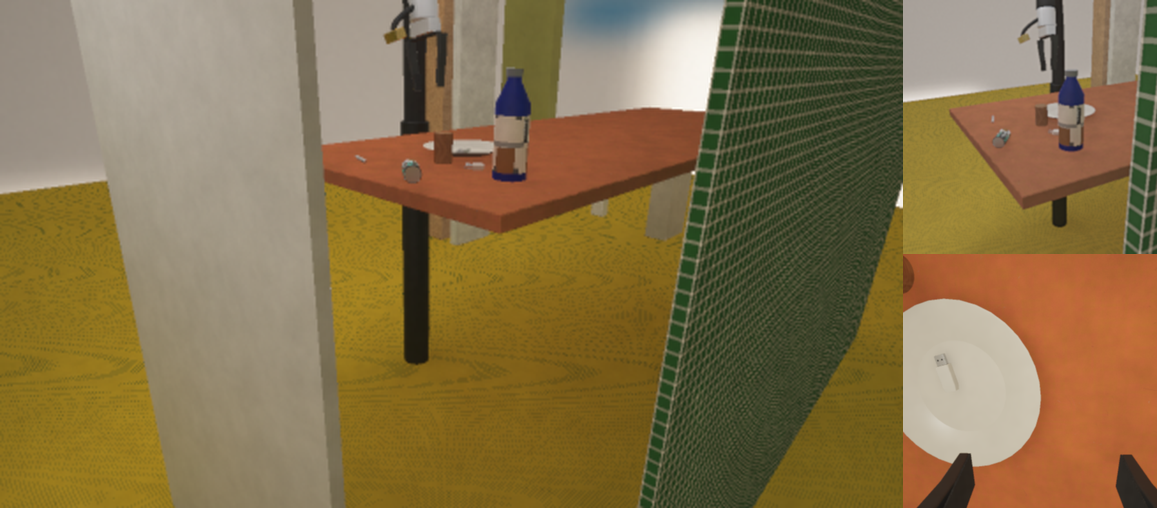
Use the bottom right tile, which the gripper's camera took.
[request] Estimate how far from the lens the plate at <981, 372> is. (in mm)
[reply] 265 millimetres
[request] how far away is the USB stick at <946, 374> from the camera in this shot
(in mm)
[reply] 265 millimetres
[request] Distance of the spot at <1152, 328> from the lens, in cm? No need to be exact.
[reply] 22 centimetres
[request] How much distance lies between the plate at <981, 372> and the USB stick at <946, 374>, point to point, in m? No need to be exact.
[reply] 0.04 metres
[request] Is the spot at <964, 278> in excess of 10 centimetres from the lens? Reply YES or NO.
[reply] YES
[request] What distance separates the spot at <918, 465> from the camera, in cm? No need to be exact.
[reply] 33 centimetres
